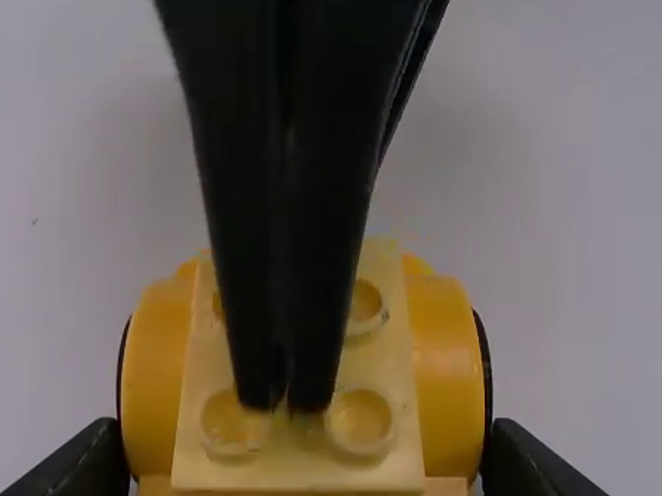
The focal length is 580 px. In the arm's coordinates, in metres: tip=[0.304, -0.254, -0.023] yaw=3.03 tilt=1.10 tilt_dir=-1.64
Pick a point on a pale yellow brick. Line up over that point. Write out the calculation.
Pale yellow brick: pixel (300, 474)
Going straight down, the gripper lands at: (299, 453)
Gap right in the picture: about 0.002 m
Gap up in the picture: about -0.009 m
Picture right, in the arm's axes = (cos(yaw), sin(yaw)) = (cos(3.03), sin(3.03)) = (-0.994, 0.111)
Picture up, in the arm's axes = (-sin(yaw), cos(yaw)) = (-0.111, -0.994)
Move = gap right * picture right + gap up * picture up = 0.002 * (-0.994, 0.111) + (-0.009) * (-0.111, -0.994) = (-0.001, 0.009) m
Target = tip + move = (0.304, -0.254) + (-0.001, 0.009) = (0.303, -0.245) m
Distance to move = sqrt((-0.001)^2 + 0.009^2) = 0.009 m
Lined up before the move (within 0.02 m)? 0.009 < 0.02, so yes
